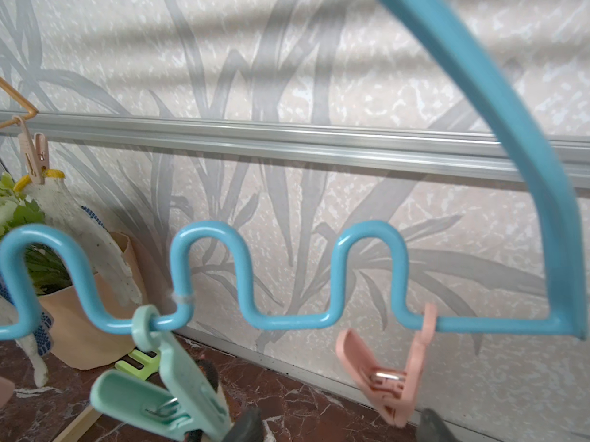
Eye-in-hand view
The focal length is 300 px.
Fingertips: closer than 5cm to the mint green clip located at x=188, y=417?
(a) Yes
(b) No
b
